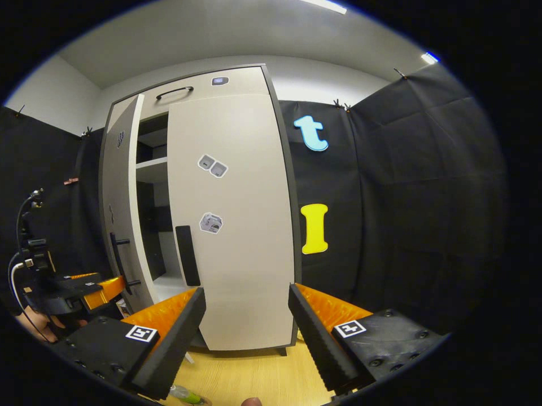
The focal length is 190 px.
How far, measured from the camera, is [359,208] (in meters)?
1.067

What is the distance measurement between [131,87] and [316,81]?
5.128ft

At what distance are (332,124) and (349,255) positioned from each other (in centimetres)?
97.0

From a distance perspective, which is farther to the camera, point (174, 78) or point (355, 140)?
point (355, 140)

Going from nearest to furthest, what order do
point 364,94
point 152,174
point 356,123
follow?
point 152,174 < point 356,123 < point 364,94

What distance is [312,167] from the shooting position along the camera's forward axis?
1.025 metres

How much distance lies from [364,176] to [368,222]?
324 millimetres

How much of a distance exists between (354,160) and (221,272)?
1.084 m

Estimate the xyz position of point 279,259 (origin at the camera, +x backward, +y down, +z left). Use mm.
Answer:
(-368, 136, -22)

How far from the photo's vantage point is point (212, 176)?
0.355m

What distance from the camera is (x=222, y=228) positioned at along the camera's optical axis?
354 mm

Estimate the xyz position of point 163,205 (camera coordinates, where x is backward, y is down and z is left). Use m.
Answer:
(-0.659, 0.010, 0.444)

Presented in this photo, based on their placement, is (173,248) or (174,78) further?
(173,248)

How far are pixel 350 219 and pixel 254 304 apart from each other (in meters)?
0.888

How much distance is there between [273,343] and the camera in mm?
368

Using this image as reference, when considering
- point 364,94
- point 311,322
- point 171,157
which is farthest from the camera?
point 364,94

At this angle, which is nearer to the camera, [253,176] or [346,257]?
[253,176]

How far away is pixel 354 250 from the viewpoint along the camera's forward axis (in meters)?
1.063

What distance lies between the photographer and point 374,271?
941 millimetres

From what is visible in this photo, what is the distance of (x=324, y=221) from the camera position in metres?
1.034

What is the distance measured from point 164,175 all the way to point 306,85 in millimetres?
1315

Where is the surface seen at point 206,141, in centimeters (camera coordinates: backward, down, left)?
(-35.6, -15.3, 13.4)

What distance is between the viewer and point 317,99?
1125 millimetres
